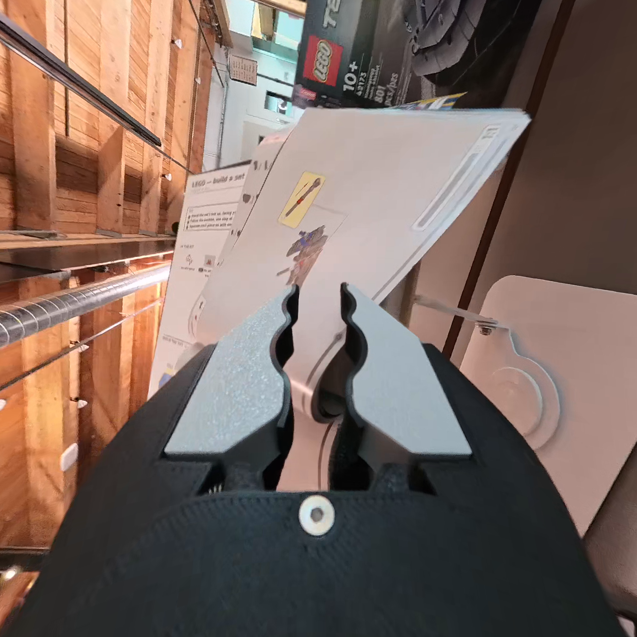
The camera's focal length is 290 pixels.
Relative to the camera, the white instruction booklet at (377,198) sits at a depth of 20 centimeters.
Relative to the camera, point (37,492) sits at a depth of 353 centimeters.
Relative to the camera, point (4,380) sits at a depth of 290 centimeters.
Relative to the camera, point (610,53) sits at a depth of 24 centimeters.
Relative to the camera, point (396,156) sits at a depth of 20 centimeters.
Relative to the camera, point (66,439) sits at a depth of 350 centimeters.
